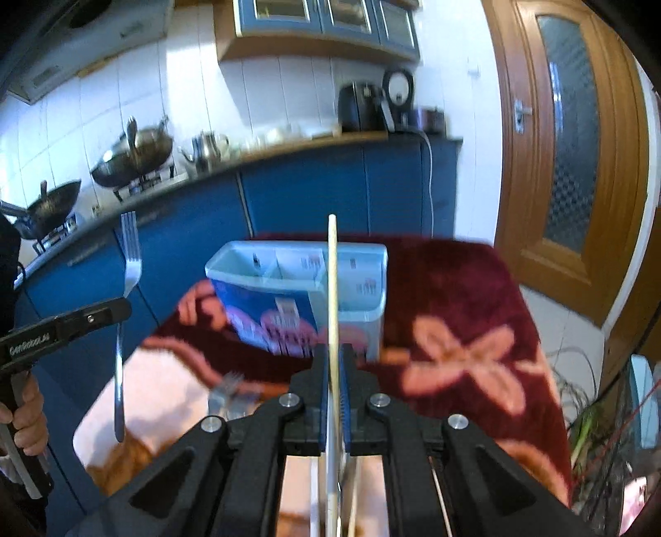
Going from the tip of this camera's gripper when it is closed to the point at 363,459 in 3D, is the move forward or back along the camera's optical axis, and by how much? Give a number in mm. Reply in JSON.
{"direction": "forward", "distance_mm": 47}

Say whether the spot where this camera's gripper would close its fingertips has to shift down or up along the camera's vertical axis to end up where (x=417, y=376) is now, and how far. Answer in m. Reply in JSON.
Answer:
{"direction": "down", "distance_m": 0.055}

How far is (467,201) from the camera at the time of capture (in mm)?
1310

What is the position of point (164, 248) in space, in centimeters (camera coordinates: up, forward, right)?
(10.4, 56.7, -44.9)

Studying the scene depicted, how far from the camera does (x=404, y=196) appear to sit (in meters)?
1.058

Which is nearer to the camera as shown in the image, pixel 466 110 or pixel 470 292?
pixel 470 292

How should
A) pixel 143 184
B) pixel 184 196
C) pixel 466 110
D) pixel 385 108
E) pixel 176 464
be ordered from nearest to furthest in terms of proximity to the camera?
pixel 176 464, pixel 184 196, pixel 143 184, pixel 385 108, pixel 466 110

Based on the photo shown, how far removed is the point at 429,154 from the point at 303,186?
0.708 m

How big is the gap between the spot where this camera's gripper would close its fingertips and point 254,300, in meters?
0.135

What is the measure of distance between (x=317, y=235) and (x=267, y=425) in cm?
53.2

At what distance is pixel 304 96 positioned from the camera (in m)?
1.048

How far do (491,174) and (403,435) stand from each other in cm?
150.3

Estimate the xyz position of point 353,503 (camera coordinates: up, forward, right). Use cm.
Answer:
(-16.9, 14.3, 1.7)

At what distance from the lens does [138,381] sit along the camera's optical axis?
26.0 centimetres

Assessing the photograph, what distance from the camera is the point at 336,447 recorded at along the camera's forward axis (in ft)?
0.335

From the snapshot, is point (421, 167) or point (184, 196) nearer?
point (184, 196)

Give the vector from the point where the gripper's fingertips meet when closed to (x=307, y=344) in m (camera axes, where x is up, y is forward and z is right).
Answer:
(-0.026, 0.138, -0.027)

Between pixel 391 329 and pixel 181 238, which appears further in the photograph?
pixel 181 238

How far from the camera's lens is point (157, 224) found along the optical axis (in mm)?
531

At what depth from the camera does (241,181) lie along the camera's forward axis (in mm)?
631

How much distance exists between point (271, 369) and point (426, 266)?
298 mm

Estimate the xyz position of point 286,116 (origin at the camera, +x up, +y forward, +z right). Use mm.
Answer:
(859, 1052, -229)

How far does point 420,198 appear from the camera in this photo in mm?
1138

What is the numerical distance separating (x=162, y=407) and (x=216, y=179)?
1.867 feet

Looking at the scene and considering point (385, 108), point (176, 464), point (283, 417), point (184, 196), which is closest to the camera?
point (176, 464)

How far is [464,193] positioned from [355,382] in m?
1.565

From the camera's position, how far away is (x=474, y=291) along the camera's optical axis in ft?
1.101
